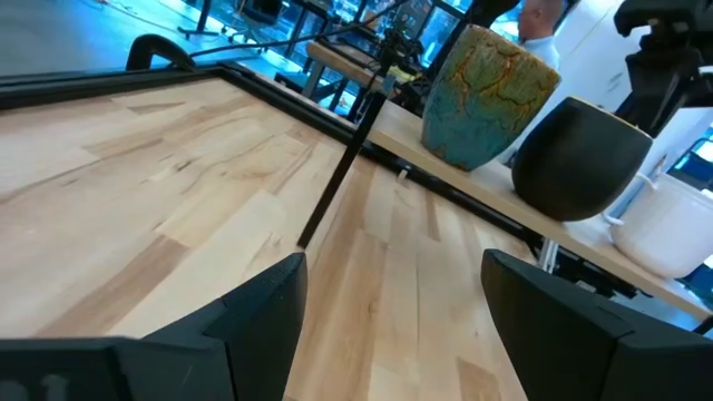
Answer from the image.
To be level with the handle at 615,222, the gripper must still advance 26.5 cm.
With respect to the gripper tips, the lateral displacement of the white mug is 29.7 cm to the right.
With the gripper as reference, the handle at 615,222 sits to the right.
The fingertips would draw even with the white mug after a forward move of 23.6 cm.
